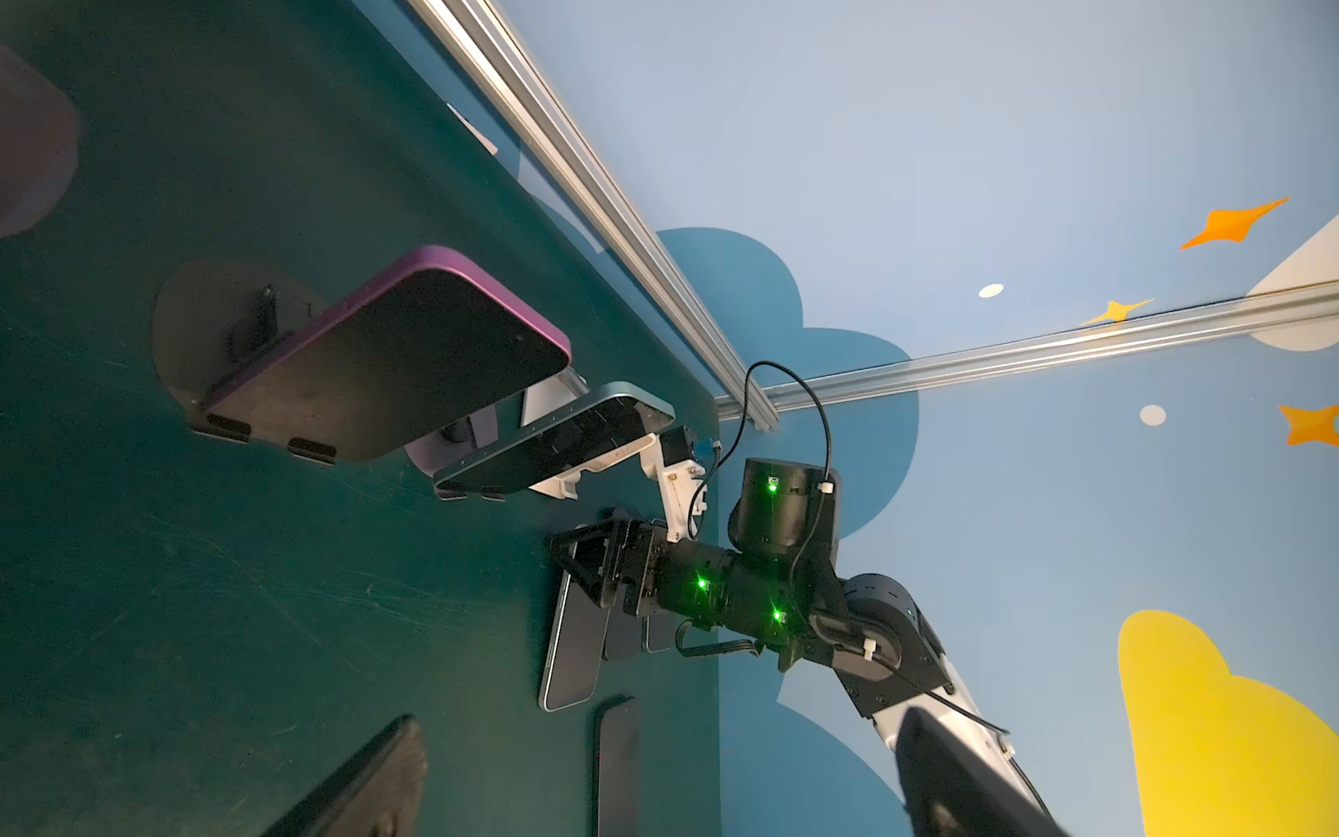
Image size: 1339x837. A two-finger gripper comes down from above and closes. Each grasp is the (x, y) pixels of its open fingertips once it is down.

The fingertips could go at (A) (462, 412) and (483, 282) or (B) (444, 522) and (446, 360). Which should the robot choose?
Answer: A

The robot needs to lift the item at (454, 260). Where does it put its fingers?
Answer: [[361, 238], [534, 398]]

